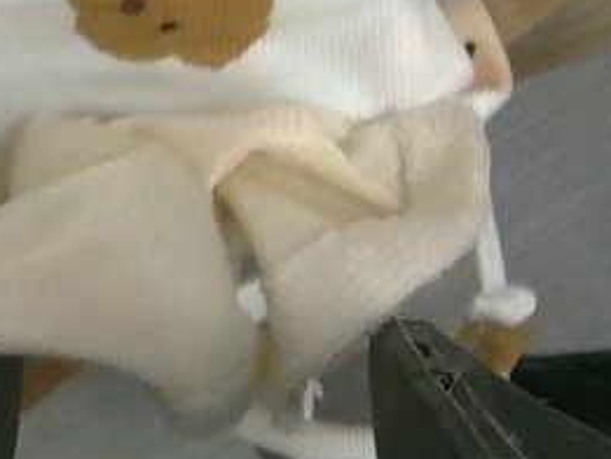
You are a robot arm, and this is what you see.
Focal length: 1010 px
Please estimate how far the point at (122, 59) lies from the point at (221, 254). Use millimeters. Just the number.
34
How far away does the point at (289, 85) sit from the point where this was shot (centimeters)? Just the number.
17.0
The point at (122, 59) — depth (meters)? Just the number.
0.156
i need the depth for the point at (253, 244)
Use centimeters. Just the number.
16.2
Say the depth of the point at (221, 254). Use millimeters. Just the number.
152
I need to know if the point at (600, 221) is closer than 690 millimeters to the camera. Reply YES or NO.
YES
